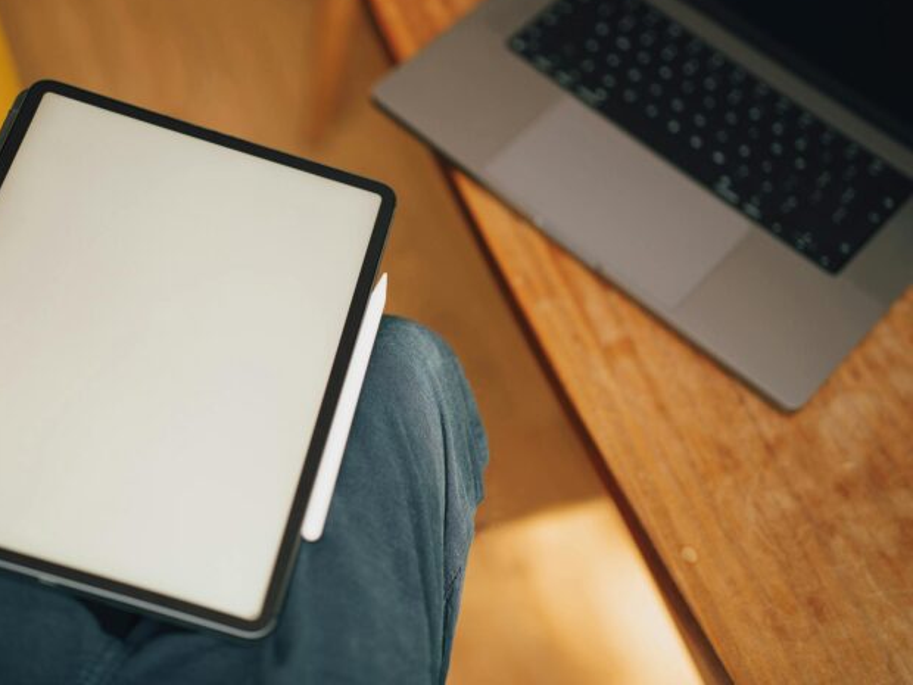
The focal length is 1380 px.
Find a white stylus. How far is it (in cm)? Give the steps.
Pixel: (345, 416)
Endpoints: (309, 539), (383, 274)
Apparent span = √((383 − 309)² + (539 − 274)²) = 275 px
True span ≈ 14.7 cm
Depth = focal length × true span ÷ apparent span = 1380 × 14.7 ÷ 275 = 73.8 cm
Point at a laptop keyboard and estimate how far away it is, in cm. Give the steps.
Pixel: (714, 120)
Endpoints: (544, 11), (876, 229)
Apparent span = √((876 − 544)² + (229 − 11)²) = 397 px
True span ≈ 27.2 cm
Depth = focal length × true span ÷ apparent span = 1380 × 27.2 ÷ 397 = 94.5 cm
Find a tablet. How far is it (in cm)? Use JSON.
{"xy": [127, 361], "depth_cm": 72.5}
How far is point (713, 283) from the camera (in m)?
0.90
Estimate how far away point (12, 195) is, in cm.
74.6
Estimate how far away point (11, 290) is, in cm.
72.8
